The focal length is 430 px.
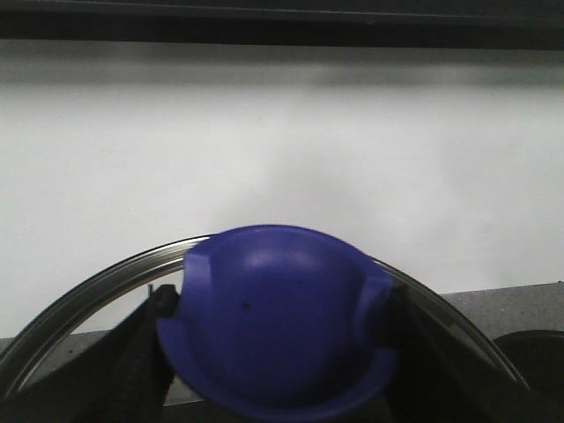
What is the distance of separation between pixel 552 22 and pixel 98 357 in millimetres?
362

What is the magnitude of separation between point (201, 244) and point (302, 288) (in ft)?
0.098

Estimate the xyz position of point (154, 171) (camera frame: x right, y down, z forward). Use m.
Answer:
(-0.112, -0.020, 0.380)

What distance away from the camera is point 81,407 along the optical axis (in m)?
0.073

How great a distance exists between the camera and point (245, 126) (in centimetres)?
37.6

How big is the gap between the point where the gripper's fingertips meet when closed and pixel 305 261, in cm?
1.7

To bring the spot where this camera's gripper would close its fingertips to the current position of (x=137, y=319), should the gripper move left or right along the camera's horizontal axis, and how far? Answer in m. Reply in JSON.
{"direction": "left", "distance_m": 0.032}

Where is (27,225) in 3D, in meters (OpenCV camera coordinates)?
(-0.222, 0.027, 0.383)

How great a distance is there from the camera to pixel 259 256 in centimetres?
12.1

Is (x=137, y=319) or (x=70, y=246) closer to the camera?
(x=137, y=319)

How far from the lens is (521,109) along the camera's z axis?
0.426 m

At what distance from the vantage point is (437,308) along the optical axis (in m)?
0.100

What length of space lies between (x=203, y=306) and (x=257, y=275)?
19 mm

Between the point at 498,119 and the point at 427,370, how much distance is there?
0.389 metres

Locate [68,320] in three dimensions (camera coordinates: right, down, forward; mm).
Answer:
(-71, 42, 145)

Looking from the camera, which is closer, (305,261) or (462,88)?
(305,261)

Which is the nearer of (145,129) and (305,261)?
(305,261)

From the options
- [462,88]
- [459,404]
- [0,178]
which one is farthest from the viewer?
[462,88]

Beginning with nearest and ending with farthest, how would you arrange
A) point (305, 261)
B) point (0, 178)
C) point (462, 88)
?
point (305, 261) → point (0, 178) → point (462, 88)

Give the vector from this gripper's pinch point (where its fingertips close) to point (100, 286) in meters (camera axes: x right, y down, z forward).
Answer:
(-0.065, 0.000, 0.041)

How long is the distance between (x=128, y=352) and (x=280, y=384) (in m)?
0.034

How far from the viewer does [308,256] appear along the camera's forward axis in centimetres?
12.3

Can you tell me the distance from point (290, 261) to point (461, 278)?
1.540ft

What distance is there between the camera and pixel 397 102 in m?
0.395

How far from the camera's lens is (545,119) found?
43.7 centimetres

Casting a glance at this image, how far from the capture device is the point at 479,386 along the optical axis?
0.256ft

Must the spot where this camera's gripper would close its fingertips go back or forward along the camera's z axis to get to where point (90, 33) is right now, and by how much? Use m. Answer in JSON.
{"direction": "forward", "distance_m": 0.144}
